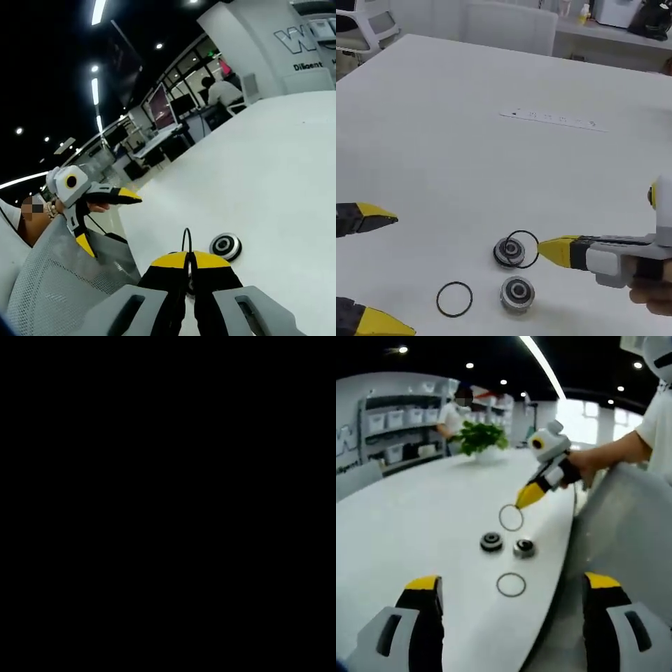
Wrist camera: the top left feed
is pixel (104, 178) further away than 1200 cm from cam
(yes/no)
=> no
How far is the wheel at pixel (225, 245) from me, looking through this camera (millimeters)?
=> I'd estimate 162 mm.
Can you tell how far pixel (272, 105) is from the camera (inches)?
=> 24.3 in, roughly.
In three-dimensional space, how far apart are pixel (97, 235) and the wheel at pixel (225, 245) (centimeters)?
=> It's about 28.3 cm.
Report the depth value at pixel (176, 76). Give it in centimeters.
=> Maybe 385.1 cm.
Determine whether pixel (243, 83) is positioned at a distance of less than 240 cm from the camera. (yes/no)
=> yes
